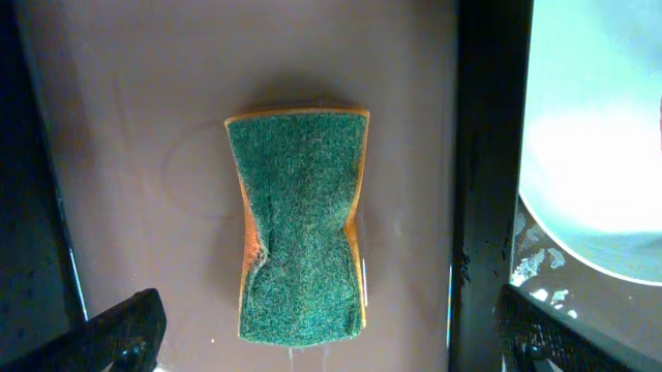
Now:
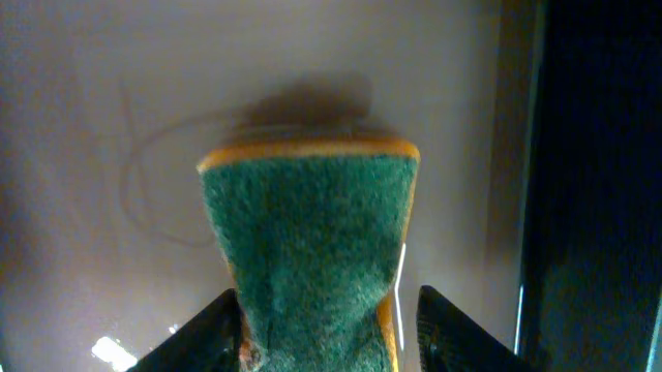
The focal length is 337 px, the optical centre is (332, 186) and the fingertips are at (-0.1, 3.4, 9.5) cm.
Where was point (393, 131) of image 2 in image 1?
[353, 103]
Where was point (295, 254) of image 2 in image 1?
[287, 179]
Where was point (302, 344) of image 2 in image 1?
[292, 242]
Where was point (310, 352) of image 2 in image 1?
[297, 246]
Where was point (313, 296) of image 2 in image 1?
[299, 206]
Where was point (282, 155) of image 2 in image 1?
[279, 113]
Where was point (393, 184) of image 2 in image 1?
[350, 131]
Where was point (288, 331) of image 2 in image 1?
[282, 235]
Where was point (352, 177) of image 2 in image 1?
[323, 125]
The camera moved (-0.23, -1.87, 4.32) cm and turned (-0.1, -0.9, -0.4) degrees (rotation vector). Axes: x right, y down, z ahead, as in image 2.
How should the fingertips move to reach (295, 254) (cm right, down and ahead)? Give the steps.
In image 1: (287, 179)
Lens distortion: small
With the camera's turn undone = (287, 179) rotated by (0.1, 0.9, 0.4) degrees = (292, 178)
Parallax in y = 178 − 254 = -76 px
Pixels from centre = 178 − 186 = -8 px
Depth = (focal length × move down − pixels from centre × move ahead) / parallax = (337 × (-1.87) − (-8) × 4.32) / (-76) = (-630.19 − (-34.56)) / (-76) = -595.63 / (-76) = 7.8 cm
Right of the camera = (x − centre x) × depth / focal length = (295 − 332) × 7.8 / 337 = -0.9 cm
Down from the camera = (y − centre y) × depth / focal length = (254 − 186) × 7.8 / 337 = 1.6 cm
Offset = (right, down, depth) − fingertips = (-0.9, 1.6, 7.8) − (-0.1, 3.4, 9.5) = (-0.8, -1.8, -1.7) cm
Would the fingertips close on that exact spot? no
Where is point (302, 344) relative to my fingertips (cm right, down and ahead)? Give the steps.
In image 1: (292, 242)
Lens distortion: small
With the camera's turn undone = (292, 242) rotated by (0.1, 0.9, 0.4) degrees = (297, 241)
Parallax in y = 241 − 344 = -103 px
Pixels from centre = 241 − 186 = 55 px
Depth = (focal length × move down − pixels from centre × move ahead) / parallax = (337 × (-1.87) − 55 × 4.32) / (-103) = (-630.19 − 237.6) / (-103) = -867.79 / (-103) = 8.4 cm
Right of the camera = (x − centre x) × depth / focal length = (302 − 332) × 8.4 / 337 = -0.7 cm
Down from the camera = (y − centre y) × depth / focal length = (344 − 186) × 8.4 / 337 = 3.9 cm
Offset = (right, down, depth) − fingertips = (-0.7, 3.9, 8.4) − (-0.1, 3.4, 9.5) = (-0.6, 0.5, -1.1) cm
Would the fingertips close on that exact spot? yes
